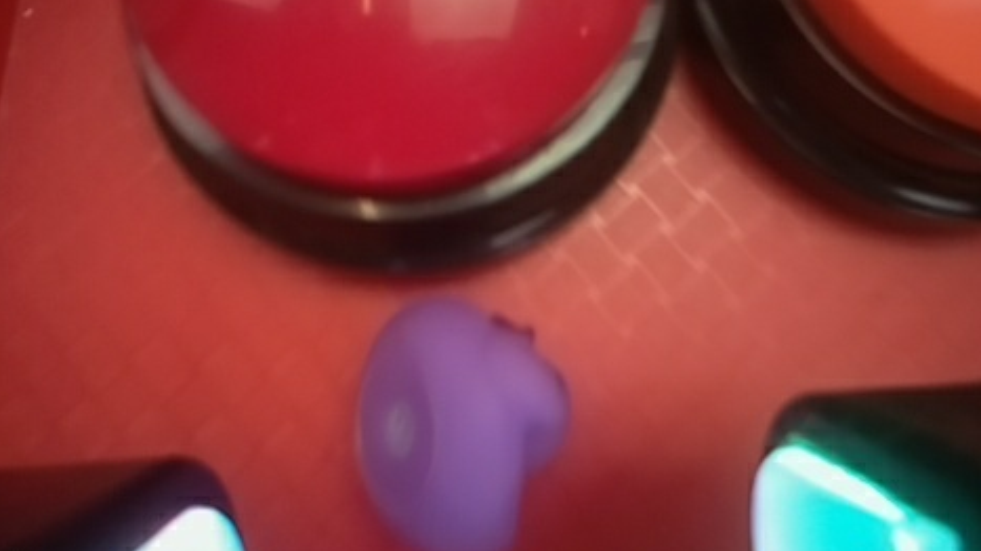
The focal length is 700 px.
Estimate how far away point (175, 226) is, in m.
0.111
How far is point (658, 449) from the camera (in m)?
0.107
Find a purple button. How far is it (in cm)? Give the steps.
Location: (465, 411)
Opposite edges: (399, 534), (503, 323)
Span in pixels = sqrt((503 - 399)^2 + (534 - 323)^2) = 235 px
True span ≈ 3.0 cm
Distance = focal length * true span / span in pixels = 700 * 3.0 / 235 = 8.9 cm
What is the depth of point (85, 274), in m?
0.109
